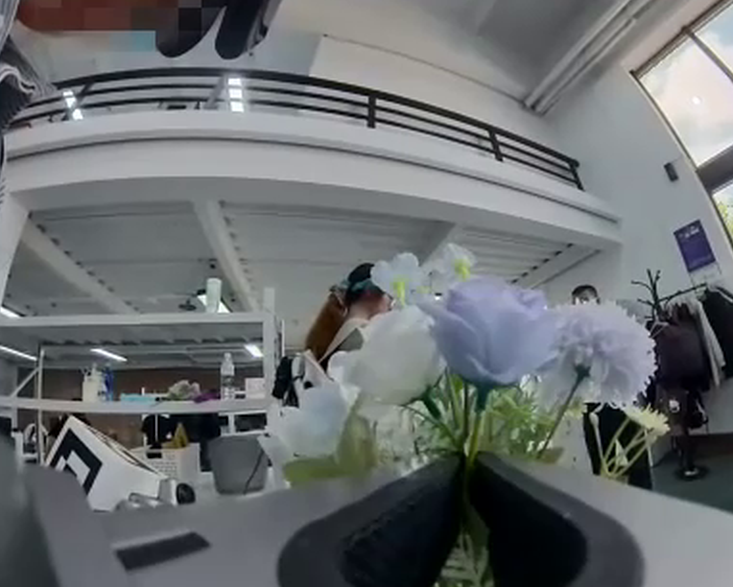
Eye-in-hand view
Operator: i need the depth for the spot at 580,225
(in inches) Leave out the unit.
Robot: 89.1
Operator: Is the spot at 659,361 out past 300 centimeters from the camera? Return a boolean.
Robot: false
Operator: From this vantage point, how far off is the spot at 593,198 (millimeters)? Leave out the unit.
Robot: 2334
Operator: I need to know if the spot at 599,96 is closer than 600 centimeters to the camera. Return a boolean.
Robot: true
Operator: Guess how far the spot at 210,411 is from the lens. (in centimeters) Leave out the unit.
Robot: 136.6
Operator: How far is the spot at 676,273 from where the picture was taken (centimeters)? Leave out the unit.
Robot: 171.3
